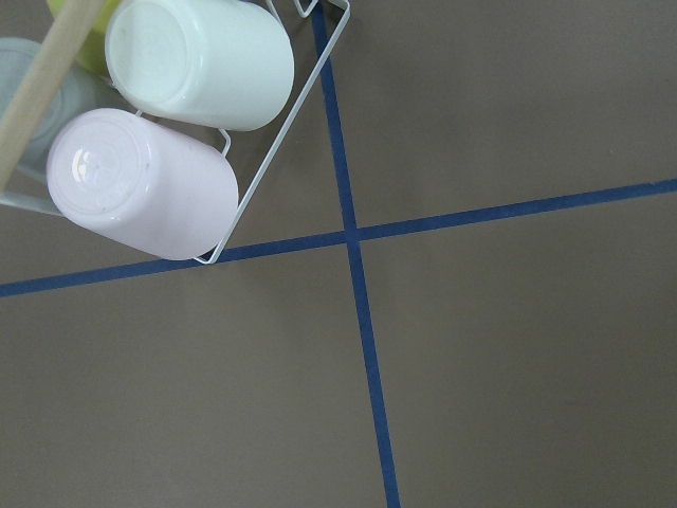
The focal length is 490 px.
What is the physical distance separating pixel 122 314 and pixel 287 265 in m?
0.139

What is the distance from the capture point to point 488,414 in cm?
38.3

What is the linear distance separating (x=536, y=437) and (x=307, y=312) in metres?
0.203

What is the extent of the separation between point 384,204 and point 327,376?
0.467 feet

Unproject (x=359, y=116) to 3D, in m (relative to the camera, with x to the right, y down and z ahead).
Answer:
(0.016, -0.110, 0.388)

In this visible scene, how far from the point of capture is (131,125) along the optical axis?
0.230 m

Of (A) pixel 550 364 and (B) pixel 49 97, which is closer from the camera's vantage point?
(B) pixel 49 97

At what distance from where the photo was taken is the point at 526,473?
0.382 m

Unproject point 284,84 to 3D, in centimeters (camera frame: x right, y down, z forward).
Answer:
(-3.3, -10.3, 29.3)

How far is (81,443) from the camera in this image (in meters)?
0.395

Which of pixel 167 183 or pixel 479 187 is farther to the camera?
pixel 479 187

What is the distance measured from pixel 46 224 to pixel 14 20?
0.556ft

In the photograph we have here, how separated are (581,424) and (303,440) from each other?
0.711 feet

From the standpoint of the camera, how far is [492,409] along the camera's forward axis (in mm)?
383

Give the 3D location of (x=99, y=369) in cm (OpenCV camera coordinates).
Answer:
(-19.2, 9.1, 39.5)

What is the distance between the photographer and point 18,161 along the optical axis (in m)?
0.227

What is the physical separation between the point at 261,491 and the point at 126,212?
0.265 m

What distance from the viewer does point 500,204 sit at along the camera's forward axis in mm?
384

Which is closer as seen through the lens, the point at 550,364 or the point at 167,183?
the point at 167,183

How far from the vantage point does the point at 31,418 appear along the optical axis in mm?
397

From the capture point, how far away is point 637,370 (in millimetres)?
379
